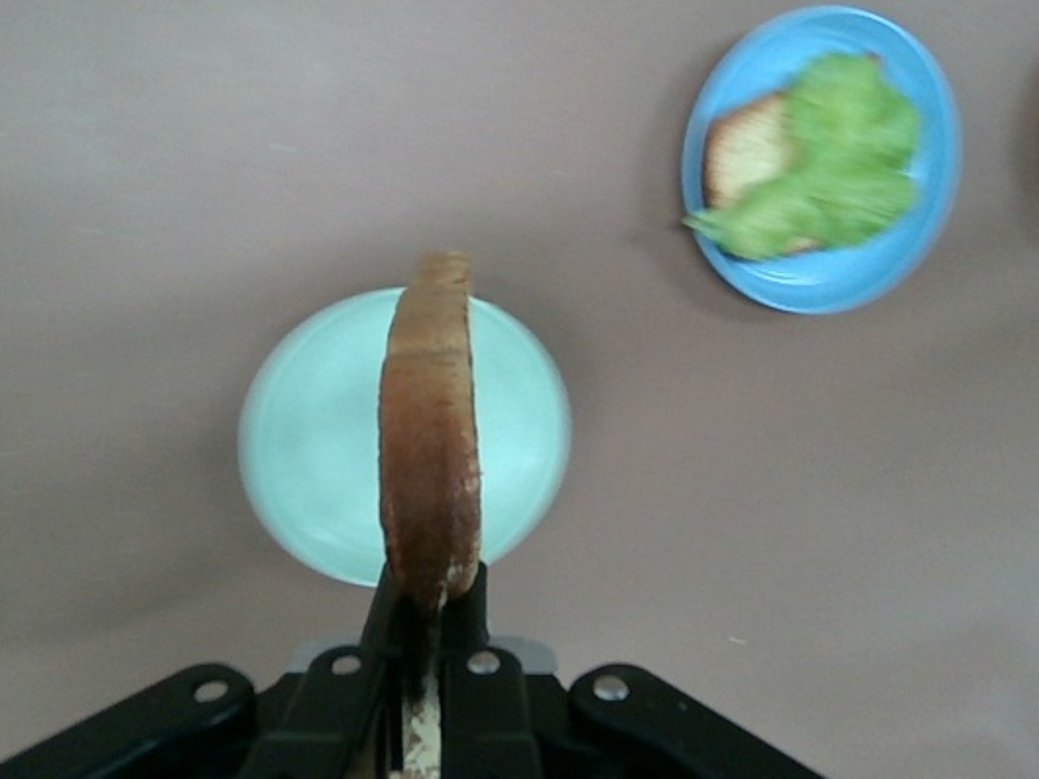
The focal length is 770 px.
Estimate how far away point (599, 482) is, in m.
0.54
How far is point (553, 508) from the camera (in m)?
0.54
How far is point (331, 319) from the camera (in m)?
0.46
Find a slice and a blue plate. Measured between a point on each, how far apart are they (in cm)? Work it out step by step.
Slice: at (427, 439), depth ≈ 13.7 cm
Blue plate: at (817, 282), depth ≈ 52.8 cm
Offset in the image plane ≈ 24.8 cm
Depth offset = 52.8 − 13.7 = 39.1 cm
Straight-line distance = √(offset in the image plane² + depth offset²) = √(24.8² + 39.1²) = 46.3 cm
